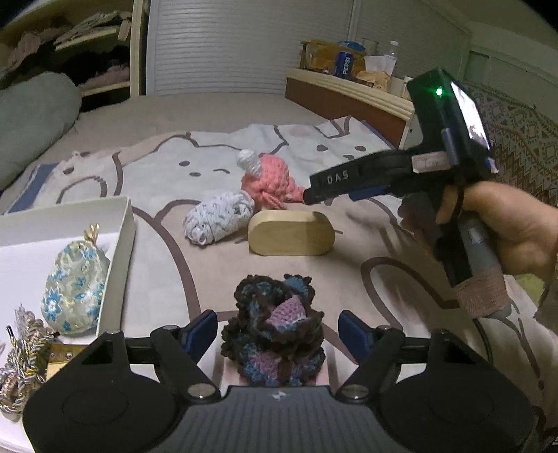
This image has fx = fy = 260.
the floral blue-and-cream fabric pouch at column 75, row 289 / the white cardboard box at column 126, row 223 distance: 3.5 inches
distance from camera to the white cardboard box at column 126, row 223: 9.1 inches
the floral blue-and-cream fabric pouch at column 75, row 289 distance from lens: 6.8 inches
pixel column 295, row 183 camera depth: 15.0 inches
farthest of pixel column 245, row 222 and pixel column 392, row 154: pixel column 245, row 222
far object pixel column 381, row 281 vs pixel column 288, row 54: pixel column 288, row 54
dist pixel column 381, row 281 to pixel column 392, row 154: 5.7 inches
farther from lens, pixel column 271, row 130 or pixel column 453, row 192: pixel column 271, row 130
